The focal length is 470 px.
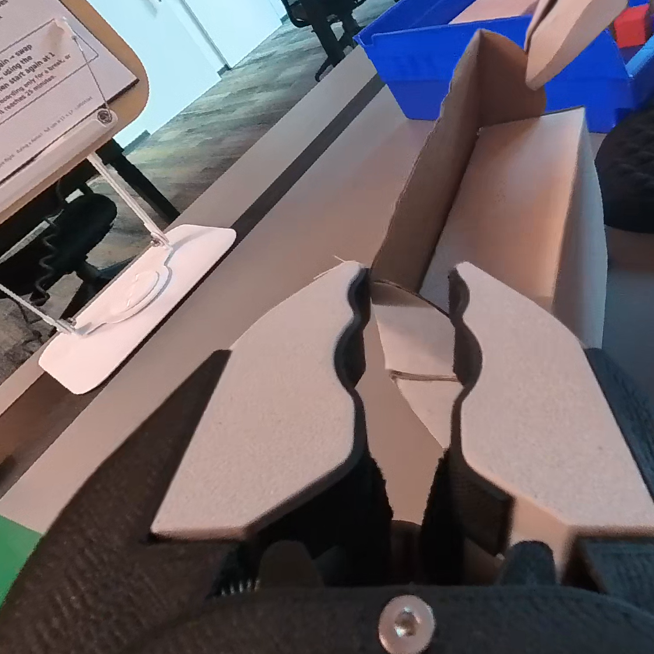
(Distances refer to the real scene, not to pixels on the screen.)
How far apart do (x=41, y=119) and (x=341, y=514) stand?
1.672 ft

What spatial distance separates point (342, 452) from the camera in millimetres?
75

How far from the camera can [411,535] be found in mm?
230

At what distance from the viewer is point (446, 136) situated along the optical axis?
18.1 centimetres

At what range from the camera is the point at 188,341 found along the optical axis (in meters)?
0.463

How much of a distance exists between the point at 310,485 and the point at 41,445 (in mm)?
481

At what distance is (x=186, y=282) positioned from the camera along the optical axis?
53.4cm

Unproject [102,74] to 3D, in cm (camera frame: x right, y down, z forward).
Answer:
(-20.6, -24.1, 48.2)

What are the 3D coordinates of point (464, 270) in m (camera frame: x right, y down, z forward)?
(0.036, -0.015, 0.115)

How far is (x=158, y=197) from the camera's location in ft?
6.839

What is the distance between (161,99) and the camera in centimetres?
462.5

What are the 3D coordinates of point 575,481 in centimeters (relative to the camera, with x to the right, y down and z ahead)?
(3.7, 2.3, 6.4)

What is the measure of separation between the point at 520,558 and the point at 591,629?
0.44 inches

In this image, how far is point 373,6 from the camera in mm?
3849

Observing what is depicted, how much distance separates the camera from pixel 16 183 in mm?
444
